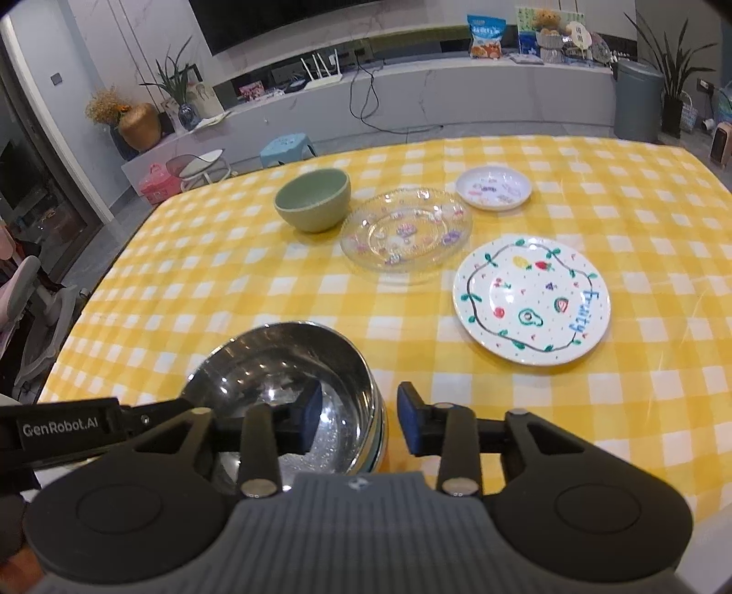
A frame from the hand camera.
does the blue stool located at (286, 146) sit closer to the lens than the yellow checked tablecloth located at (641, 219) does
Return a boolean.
false
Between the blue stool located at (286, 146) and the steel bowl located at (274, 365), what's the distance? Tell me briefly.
Estimated: 140.8cm.
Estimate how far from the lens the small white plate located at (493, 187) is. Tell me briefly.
Roughly 38.8cm from the viewpoint.
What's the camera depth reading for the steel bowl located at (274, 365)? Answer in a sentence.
It's about 19.4cm away.
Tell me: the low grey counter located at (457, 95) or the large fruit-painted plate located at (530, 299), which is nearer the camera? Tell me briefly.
Going with the large fruit-painted plate.
